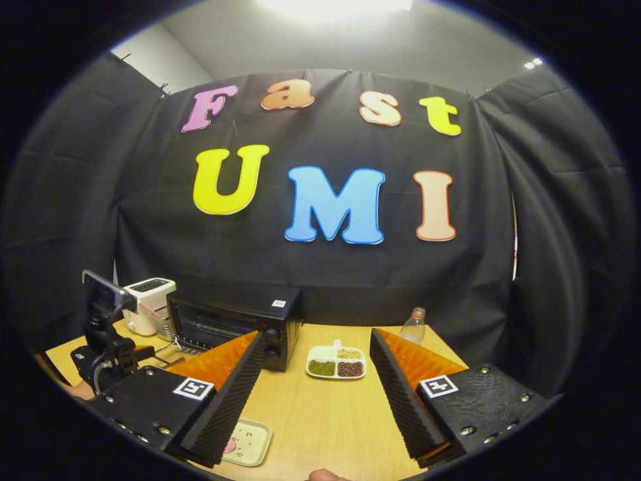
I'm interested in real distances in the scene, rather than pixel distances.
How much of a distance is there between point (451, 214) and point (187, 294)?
0.88m

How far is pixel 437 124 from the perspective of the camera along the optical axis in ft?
2.20

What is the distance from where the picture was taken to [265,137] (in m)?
0.70

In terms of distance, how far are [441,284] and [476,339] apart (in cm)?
38.0

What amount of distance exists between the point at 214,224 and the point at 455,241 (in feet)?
2.86

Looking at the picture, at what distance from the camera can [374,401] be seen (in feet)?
1.05

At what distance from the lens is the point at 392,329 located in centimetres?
66.8

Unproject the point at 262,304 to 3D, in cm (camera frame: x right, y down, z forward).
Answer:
(-14.0, 17.6, 48.4)

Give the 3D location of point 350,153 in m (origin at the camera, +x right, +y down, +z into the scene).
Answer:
(0.104, -0.343, 0.679)

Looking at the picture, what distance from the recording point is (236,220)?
0.70 metres

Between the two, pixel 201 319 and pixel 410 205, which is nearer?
pixel 201 319

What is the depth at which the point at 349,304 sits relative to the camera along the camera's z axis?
687 millimetres

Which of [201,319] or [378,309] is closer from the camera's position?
[201,319]

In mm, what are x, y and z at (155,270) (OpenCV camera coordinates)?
(-722, 146, 719)

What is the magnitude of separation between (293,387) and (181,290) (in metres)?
0.41

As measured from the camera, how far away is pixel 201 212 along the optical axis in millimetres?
709

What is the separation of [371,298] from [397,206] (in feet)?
1.18

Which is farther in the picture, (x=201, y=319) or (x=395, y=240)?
(x=395, y=240)

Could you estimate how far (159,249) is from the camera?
0.72 meters

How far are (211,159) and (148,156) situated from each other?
1.403 ft

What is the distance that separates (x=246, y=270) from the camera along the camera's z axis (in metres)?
0.70
